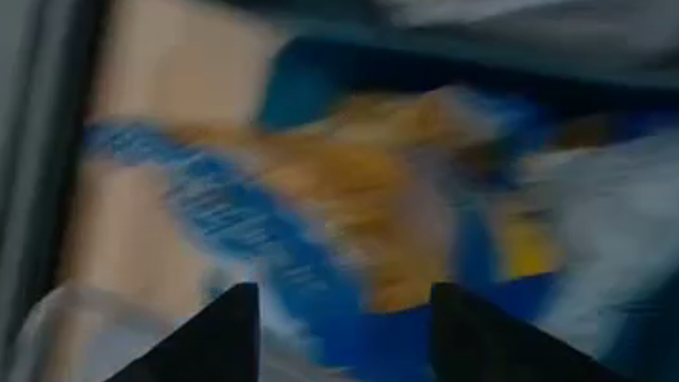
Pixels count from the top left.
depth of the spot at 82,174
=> 0.356 meters
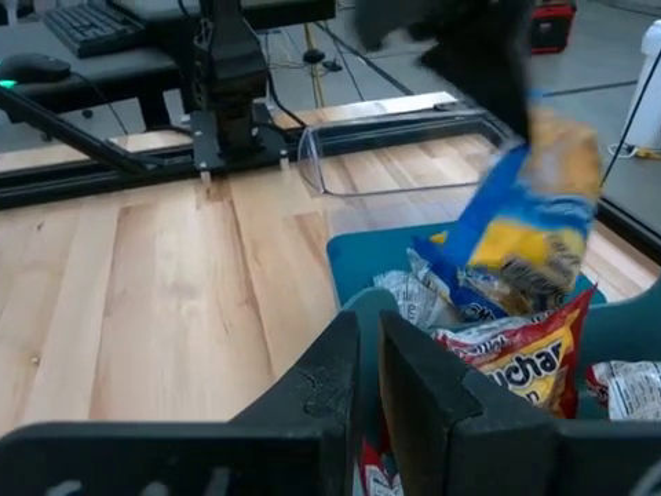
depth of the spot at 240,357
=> 0.362 meters
